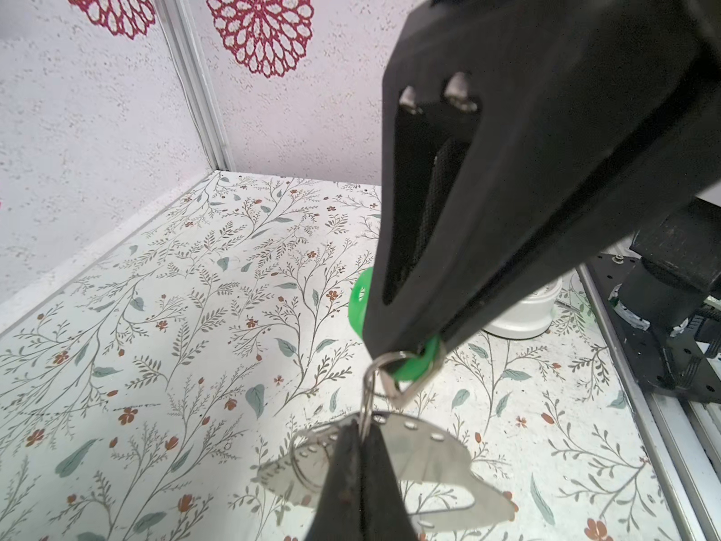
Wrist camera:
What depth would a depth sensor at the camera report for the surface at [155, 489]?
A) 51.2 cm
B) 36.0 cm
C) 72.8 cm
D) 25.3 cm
D)
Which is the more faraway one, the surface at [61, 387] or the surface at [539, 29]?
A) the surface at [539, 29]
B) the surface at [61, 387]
B)
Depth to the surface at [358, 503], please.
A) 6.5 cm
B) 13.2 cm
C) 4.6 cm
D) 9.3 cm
A)
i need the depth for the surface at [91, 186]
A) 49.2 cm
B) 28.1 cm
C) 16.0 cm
A)
